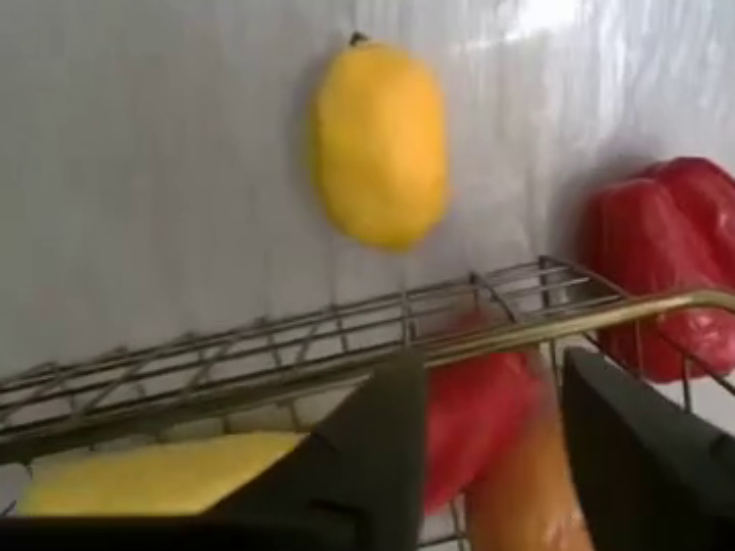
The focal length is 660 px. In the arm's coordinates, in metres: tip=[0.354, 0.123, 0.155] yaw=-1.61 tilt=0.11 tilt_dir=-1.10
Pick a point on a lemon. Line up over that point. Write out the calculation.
Lemon: at (380, 143)
Where the gripper would land: (424, 212)
Error right in the picture ≈ -0.015 m
Error up in the picture ≈ 0.024 m
Picture right, in the arm's axes = (cos(yaw), sin(yaw)) = (cos(-1.61), sin(-1.61)) = (-0.039, -0.999)
Picture up, in the arm's axes = (-sin(yaw), cos(yaw)) = (0.999, -0.039)
Move = error right · picture right + error up · picture up = -0.015 · (-0.039, -0.999) + 0.024 · (0.999, -0.039) = (0.025, 0.014) m
New position = tip + move = (0.354, 0.123) + (0.025, 0.014) = (0.379, 0.137) m
Distance to move = √(0.025² + 0.014²) = 0.029 m
Lined up before the move (within 0.02 m)? 0.029 ≥ 0.02, so no
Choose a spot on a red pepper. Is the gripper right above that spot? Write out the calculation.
Red pepper: at (474, 431)
Where the gripper would land: (424, 212)
Error right in the picture ≈ 0.016 m
Error up in the picture ≈ -0.074 m
Picture right, in the arm's axes = (cos(yaw), sin(yaw)) = (cos(-1.61), sin(-1.61)) = (-0.039, -0.999)
Picture up, in the arm's axes = (-sin(yaw), cos(yaw)) = (0.999, -0.039)
Move = error right · picture right + error up · picture up = 0.016 · (-0.039, -0.999) + (-0.074) · (0.999, -0.039) = (-0.075, -0.013) m
New position = tip + move = (0.354, 0.123) + (-0.075, -0.013) = (0.279, 0.110) m
Distance to move = √((-0.075)² + (-0.013)²) = 0.076 m
Lined up (within 0.02 m)? 0.076 ≥ 0.02, so no
